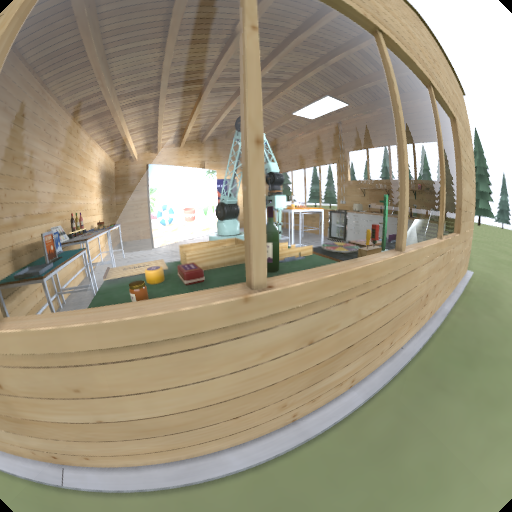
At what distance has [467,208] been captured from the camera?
6.261ft

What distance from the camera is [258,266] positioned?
598 millimetres

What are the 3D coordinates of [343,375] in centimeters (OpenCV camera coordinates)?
(48.8, 66.7, 98.8)

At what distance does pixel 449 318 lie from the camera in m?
1.629

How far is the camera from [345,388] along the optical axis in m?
1.058

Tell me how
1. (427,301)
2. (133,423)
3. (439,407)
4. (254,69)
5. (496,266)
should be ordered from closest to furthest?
(254,69), (133,423), (439,407), (427,301), (496,266)

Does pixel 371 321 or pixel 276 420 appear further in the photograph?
pixel 371 321

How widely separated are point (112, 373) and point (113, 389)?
0.243 ft

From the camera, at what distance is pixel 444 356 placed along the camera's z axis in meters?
1.152

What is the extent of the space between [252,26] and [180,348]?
1.037 metres

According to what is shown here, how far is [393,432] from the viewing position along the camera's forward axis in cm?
71.7

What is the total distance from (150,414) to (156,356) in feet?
0.936

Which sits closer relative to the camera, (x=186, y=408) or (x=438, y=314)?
(x=186, y=408)

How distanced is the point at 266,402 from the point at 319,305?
48.3 centimetres

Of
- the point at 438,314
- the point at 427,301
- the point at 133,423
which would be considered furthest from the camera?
the point at 438,314

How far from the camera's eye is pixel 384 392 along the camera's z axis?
102.7 cm

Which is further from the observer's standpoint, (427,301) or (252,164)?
(427,301)

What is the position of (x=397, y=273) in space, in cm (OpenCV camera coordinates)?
(78.0, 9.6, 99.0)

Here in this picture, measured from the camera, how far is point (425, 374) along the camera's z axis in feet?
3.463

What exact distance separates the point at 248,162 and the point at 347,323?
0.773 meters

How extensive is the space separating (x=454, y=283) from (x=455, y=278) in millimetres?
82

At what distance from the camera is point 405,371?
3.779 ft

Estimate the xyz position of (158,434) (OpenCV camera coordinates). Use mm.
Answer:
(-385, 705, 566)
